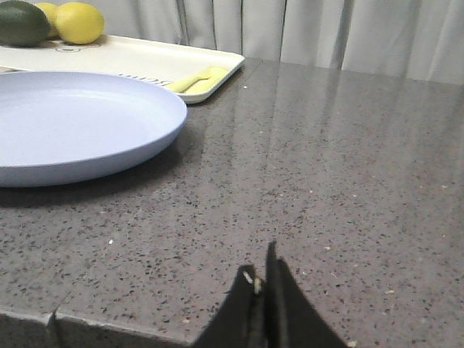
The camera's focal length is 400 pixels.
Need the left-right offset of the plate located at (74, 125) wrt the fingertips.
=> It's 17.4 centimeters to the left.
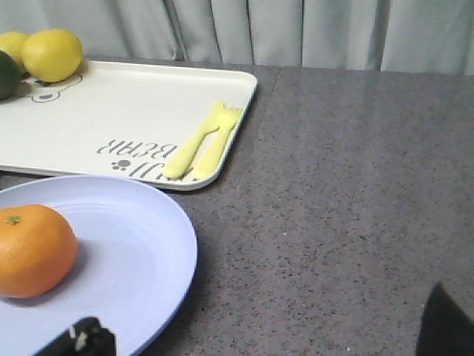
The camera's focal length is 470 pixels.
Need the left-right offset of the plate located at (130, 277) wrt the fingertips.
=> It's 10.3 centimeters to the left.
